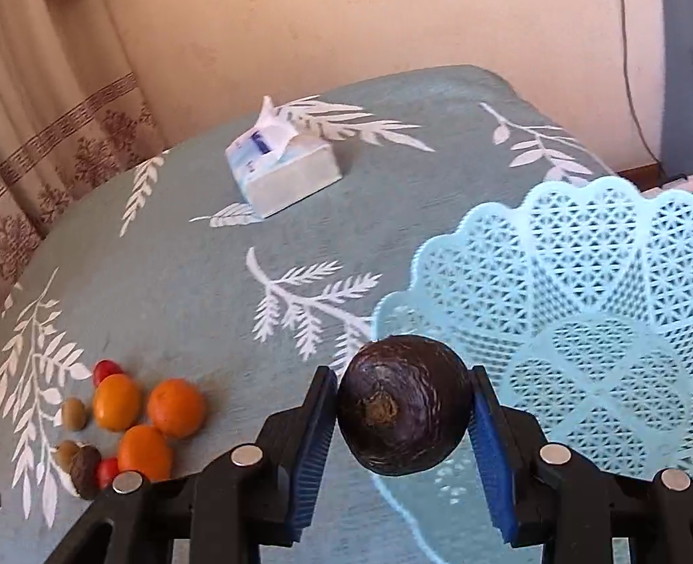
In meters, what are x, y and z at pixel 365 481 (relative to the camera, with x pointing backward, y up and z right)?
(-0.189, -0.100, 0.007)

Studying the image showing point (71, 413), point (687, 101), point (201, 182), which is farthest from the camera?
point (687, 101)

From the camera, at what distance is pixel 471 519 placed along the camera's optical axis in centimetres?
14.0

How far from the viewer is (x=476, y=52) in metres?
1.00

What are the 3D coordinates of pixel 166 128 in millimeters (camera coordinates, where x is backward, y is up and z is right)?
(-1109, 461, -563)

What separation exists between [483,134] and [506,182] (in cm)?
9.5

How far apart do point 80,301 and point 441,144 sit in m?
0.43

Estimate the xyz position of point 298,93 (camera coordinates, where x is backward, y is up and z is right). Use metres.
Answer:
(-1.076, 0.532, -0.148)

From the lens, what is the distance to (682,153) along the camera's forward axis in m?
1.05

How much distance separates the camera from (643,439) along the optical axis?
0.14 metres

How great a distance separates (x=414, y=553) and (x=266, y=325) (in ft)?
0.60

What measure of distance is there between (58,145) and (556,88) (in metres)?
1.39

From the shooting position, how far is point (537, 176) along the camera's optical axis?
0.30m

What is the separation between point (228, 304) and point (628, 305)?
282 mm

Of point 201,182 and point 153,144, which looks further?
point 153,144

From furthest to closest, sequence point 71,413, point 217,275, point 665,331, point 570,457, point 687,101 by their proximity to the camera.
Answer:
point 687,101 > point 217,275 > point 71,413 > point 665,331 > point 570,457

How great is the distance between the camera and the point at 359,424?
0.352ft

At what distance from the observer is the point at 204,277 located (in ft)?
1.16

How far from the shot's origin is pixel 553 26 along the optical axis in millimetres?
933

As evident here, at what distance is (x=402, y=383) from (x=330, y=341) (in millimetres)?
160

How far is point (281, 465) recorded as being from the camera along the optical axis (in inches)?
3.08

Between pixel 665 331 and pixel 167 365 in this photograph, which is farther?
pixel 167 365

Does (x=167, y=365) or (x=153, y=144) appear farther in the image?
(x=153, y=144)
